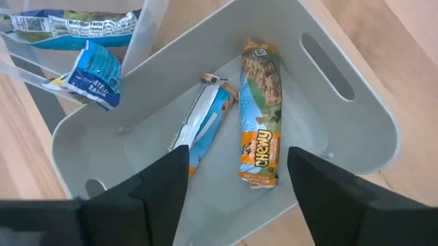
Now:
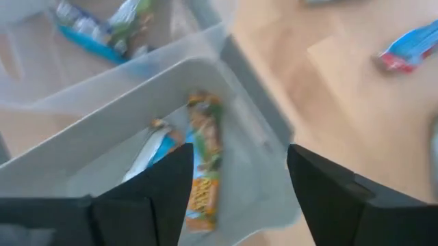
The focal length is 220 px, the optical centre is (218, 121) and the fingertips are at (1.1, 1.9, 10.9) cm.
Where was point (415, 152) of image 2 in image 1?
out of view
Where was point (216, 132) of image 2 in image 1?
[275, 82]
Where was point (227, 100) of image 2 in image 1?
[284, 48]
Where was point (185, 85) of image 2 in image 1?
[240, 33]
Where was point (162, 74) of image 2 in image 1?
[218, 12]
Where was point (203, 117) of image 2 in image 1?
[259, 66]
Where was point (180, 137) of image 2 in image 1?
[234, 91]
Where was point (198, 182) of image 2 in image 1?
[257, 135]
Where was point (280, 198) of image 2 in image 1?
[350, 148]
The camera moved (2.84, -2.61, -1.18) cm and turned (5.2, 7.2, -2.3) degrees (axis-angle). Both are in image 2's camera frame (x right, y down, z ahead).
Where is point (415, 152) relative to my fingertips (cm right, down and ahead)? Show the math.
In image 1: out of view, so can't triangulate
Estimated depth: about 23.4 cm
Right of the camera: about 21.4 cm
Down from the camera: about 3.4 cm
From the fingertips = (right, down, depth) - fingertips = (21.4, 3.4, 23.4) - (1.1, 1.9, 10.9) = (20.3, 1.5, 12.5) cm
Would closing now pinch that exact spot? no
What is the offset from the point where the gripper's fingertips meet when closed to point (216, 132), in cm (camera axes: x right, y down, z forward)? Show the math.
In image 1: (275, 82)
Lens distortion: small
With the camera's turn undone = (275, 82) rotated by (-5.2, -7.2, 2.3) degrees = (247, 105)
Disparity in x = 247 - 216 = 31 px
Pixels from centre = 247 - 218 = 29 px
Depth = (focal length * move right - pixels from centre * move ahead) / disparity = (220 * 2.84 - 29 * (-1.18)) / 31 = (624.8 - (-34.22)) / 31 = 659.02 / 31 = 21.3 cm
Right of the camera = (x - centre x) * depth / focal length = (216 - 218) * 21.3 / 220 = -0.2 cm
Down from the camera = (y - centre y) * depth / focal length = (132 - 121) * 21.3 / 220 = 1.1 cm
From the fingertips = (right, down, depth) - fingertips = (-0.2, 1.1, 21.3) - (1.1, 1.9, 10.9) = (-1.3, -0.8, 10.4) cm
Would closing now pinch that exact spot? no
